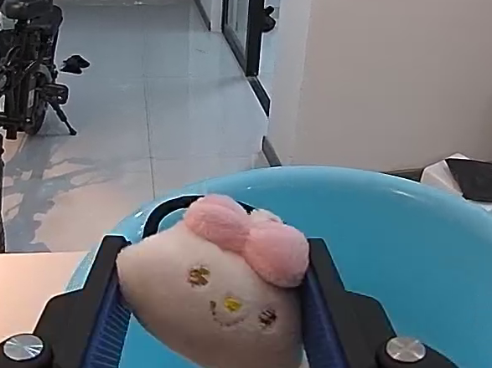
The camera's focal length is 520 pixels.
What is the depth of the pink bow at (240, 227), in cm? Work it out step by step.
Actual span: about 2.8 cm
Endpoints: (198, 200), (305, 271)
Span in pixels = sqrt((305 - 198)^2 + (271 - 200)^2) = 128 px
Depth = focal length * actual span / span in pixels = 520 * 2.8 / 128 = 11.4 cm
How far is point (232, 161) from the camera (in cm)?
196.7
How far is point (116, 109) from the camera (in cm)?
230.9
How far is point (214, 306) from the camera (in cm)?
9.7
